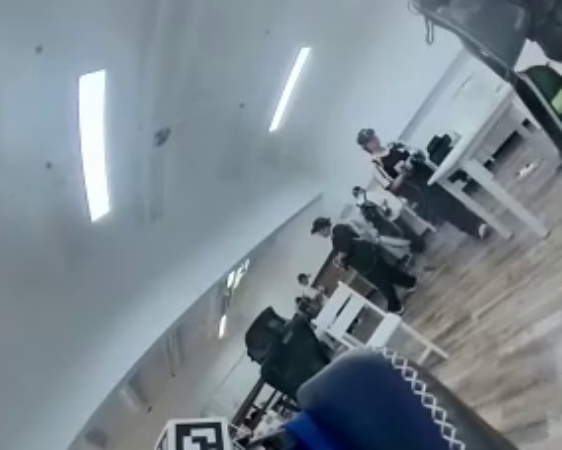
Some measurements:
| pixel (190, 181) distance from lens (feet) | 15 |
| Euclidean pixel (468, 330)–pixel (452, 66) (feet) | 14 |
| depth reading for pixel (468, 330) (feet) | 5 |
